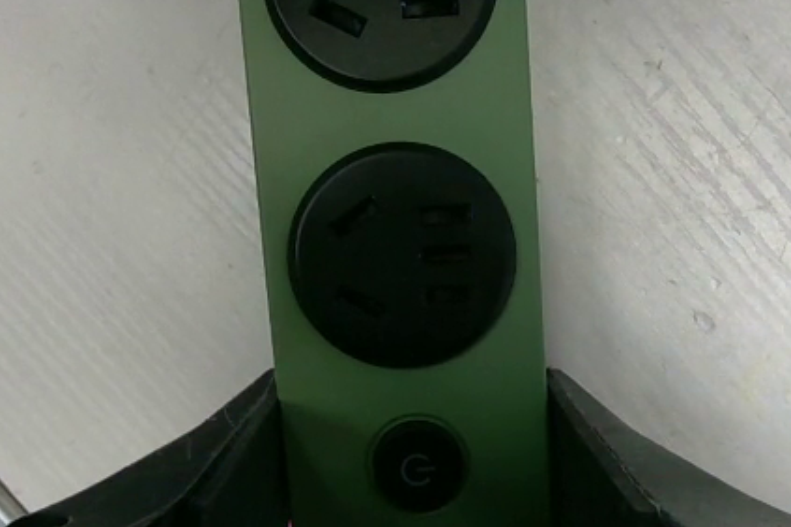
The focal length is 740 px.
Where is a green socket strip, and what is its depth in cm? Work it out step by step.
Location: (384, 15)
Edge pixels: (265, 237), (535, 221)
Size in pixels = sqrt((535 - 265)^2 + (237 - 221)^2) = 270 px
Actual size: about 4.4 cm
Depth = focal length * actual size / size in pixels = 740 * 4.4 / 270 = 12.1 cm
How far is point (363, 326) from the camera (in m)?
0.117
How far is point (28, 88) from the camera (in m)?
0.161
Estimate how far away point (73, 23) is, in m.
0.157
